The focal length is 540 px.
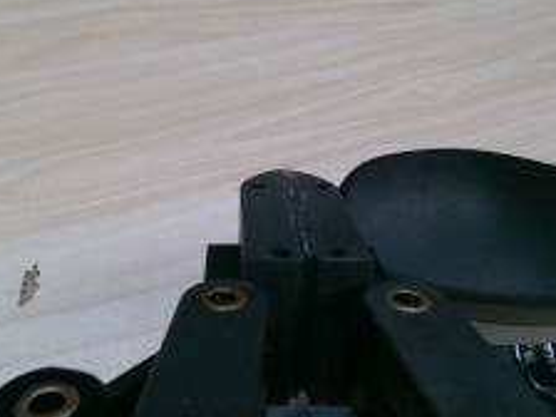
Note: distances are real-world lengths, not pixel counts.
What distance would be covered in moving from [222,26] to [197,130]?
2.77 inches

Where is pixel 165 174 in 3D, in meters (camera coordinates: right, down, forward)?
(-0.046, -0.013, 0.215)

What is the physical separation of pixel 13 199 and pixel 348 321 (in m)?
0.158

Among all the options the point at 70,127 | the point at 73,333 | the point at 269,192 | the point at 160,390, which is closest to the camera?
the point at 160,390

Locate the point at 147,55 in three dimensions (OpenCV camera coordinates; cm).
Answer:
(-6.1, -7.1, 24.9)

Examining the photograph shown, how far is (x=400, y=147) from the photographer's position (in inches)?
9.70

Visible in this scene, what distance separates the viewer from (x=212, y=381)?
6.1 centimetres

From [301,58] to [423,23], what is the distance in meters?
0.079

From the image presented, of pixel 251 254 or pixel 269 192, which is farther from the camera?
pixel 269 192

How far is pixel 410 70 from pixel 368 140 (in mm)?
56

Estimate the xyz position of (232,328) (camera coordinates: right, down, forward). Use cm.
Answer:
(-0.6, 1.6, 7.1)

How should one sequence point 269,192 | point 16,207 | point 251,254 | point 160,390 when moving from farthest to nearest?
point 16,207
point 269,192
point 251,254
point 160,390

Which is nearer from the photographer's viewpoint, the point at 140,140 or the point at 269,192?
the point at 269,192

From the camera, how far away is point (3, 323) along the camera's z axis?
0.171 m

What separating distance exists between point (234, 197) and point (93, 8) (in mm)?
126

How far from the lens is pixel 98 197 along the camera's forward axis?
20.4 cm

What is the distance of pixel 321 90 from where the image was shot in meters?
0.257

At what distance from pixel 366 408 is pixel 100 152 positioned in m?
0.168

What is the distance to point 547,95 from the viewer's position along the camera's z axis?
11.23 inches

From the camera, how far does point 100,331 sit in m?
0.176

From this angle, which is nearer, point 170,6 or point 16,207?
point 16,207

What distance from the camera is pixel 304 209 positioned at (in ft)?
0.339

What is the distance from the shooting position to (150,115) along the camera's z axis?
9.06 inches
